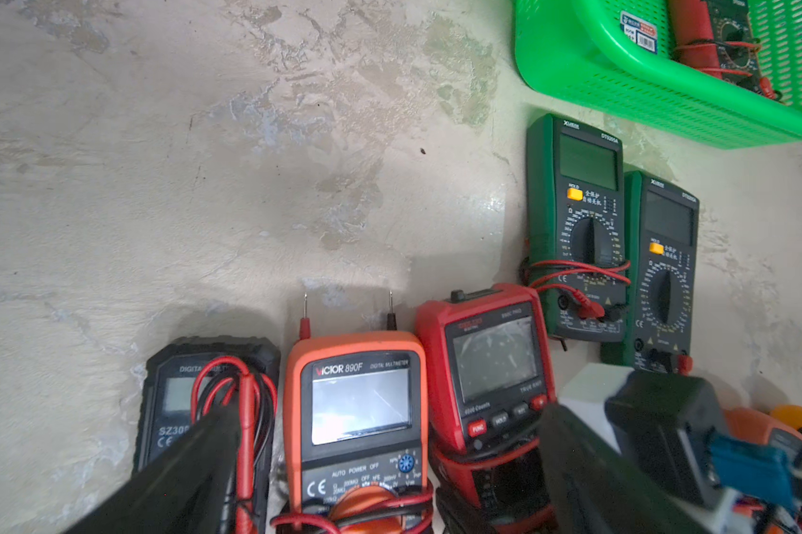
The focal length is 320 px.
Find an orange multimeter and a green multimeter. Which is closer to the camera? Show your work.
Orange multimeter: at (356, 388), depth ~ 17.5 cm
Green multimeter: at (576, 203), depth ~ 25.2 cm
Compare the depths: 17.5 < 25.2
Closer to the camera: orange multimeter
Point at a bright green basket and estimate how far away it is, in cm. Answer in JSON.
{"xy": [582, 63], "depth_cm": 22.8}
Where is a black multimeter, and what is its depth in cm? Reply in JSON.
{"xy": [173, 368], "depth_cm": 16.4}
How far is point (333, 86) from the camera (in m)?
0.232
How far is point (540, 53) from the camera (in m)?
0.249
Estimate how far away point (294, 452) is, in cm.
16.1
